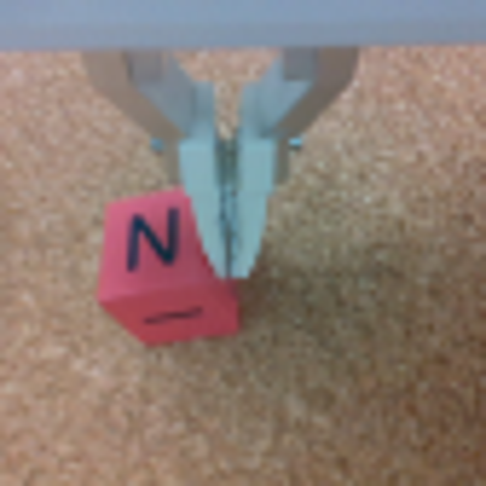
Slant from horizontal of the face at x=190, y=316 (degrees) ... 86
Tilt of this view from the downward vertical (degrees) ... 33
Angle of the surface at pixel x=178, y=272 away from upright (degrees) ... 85
